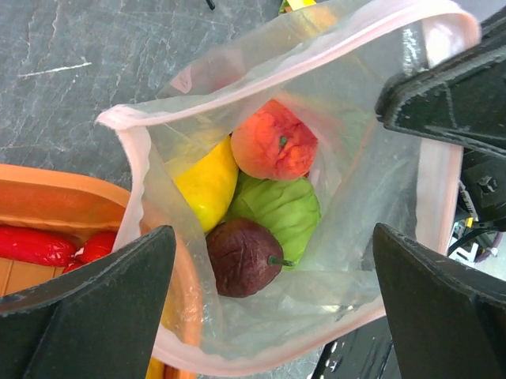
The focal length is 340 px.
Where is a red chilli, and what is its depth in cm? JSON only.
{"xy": [8, 243], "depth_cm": 25.7}
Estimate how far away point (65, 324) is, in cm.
7.2
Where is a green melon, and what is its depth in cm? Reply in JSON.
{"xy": [281, 209], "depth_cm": 24.9}
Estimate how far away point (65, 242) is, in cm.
27.0
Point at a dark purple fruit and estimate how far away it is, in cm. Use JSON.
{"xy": [241, 257], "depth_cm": 21.7}
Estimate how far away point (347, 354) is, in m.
0.35
